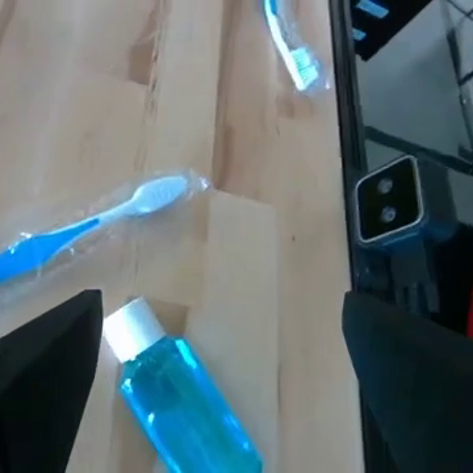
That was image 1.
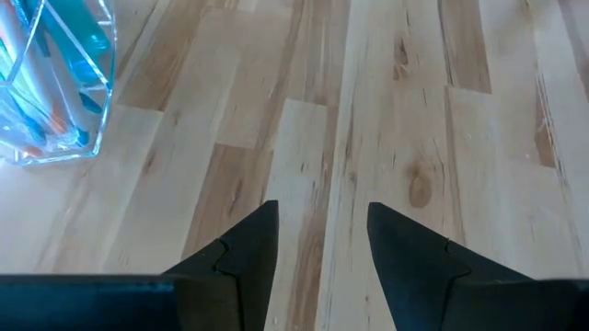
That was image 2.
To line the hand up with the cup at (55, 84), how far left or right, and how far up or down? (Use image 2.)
15.7 centimetres to the left, then 4.2 centimetres up.
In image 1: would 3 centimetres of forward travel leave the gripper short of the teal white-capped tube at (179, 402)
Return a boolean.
True
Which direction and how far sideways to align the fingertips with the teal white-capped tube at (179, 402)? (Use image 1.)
1.1 centimetres to the left.
